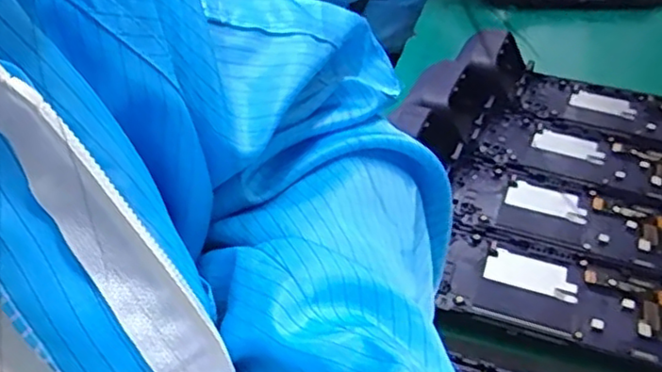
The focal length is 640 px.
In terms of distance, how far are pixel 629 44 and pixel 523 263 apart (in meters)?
0.443

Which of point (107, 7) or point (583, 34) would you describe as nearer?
point (107, 7)

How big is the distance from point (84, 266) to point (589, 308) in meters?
0.340

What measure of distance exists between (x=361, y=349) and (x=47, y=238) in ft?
0.331

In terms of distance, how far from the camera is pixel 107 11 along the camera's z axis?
7.62 inches

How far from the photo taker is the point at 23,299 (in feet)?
0.448

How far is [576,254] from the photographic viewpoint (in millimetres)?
431

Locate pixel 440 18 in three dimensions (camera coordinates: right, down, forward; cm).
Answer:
(14.4, -22.1, 86.3)

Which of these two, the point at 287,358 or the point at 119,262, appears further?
the point at 287,358

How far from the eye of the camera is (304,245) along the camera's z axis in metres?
0.230

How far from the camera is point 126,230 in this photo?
0.135 metres

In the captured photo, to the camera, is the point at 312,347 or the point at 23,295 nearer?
the point at 23,295

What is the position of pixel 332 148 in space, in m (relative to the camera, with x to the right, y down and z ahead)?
(0.000, -0.016, 0.273)

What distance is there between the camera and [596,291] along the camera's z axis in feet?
1.341

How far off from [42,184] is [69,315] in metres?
0.030

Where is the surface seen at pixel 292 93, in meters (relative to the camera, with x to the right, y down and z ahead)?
(-0.015, -0.035, 0.249)

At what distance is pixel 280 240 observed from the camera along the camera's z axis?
23.5 cm

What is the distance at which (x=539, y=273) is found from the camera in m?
0.420

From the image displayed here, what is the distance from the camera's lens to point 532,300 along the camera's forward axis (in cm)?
40.4

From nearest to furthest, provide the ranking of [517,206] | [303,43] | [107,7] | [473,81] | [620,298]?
[107,7] → [303,43] → [620,298] → [517,206] → [473,81]

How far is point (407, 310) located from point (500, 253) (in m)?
0.222

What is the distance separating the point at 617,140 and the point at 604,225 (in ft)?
0.381

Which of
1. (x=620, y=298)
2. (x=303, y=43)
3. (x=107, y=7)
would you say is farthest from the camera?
(x=620, y=298)
